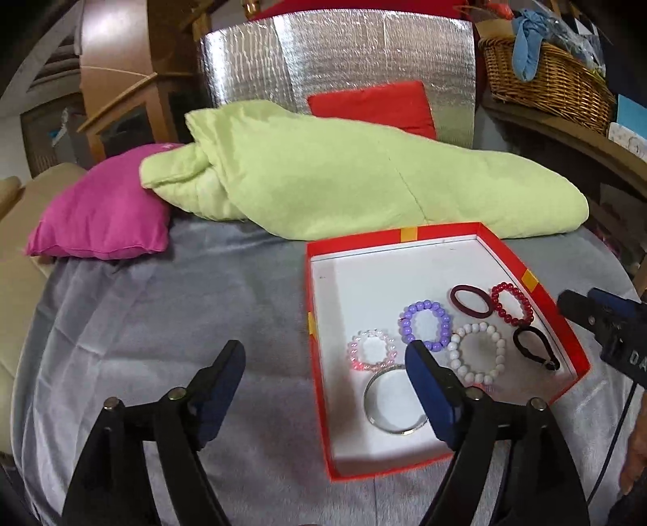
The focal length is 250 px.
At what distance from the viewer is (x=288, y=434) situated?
17.4 cm

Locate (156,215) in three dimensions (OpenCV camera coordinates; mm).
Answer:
(-295, -110, 357)

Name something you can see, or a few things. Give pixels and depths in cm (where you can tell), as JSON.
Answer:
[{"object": "wicker basket", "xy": [546, 81]}, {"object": "red cushion", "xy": [372, 105], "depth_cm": 65.8}, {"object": "pink bead bracelet", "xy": [371, 350]}, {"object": "maroon band", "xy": [470, 300]}, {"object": "metal bangle", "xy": [394, 401]}, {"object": "white floor", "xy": [352, 283], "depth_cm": 29.0}]

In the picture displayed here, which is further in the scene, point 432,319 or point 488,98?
point 488,98

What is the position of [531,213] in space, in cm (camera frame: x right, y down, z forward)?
(34.5, -10.6, 29.3)

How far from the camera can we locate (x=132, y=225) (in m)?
0.33

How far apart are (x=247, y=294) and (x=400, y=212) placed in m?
0.24

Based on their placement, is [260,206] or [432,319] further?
[260,206]

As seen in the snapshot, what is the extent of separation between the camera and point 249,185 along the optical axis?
311mm

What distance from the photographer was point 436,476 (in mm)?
128

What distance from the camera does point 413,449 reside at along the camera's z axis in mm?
148

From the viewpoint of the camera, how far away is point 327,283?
0.29 m

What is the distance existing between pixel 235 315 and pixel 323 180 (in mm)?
208

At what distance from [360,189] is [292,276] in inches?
5.92

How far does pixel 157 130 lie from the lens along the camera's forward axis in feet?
1.84

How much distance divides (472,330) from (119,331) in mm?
462

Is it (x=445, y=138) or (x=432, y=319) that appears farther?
(x=445, y=138)

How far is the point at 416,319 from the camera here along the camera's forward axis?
0.24m
